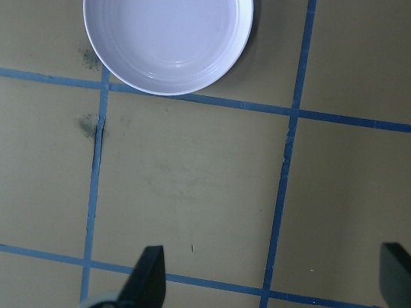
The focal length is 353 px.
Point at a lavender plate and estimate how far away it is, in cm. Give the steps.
Location: (167, 14)
Edges: (84, 18), (253, 18)
Apparent size = 253 − 84 = 169 px
Actual size ≈ 20.0 cm
Depth = focal length × actual size ÷ apparent size = 353 × 20.0 ÷ 169 = 41.8 cm
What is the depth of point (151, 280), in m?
0.124
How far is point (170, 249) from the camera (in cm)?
46.4
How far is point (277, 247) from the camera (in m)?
0.454
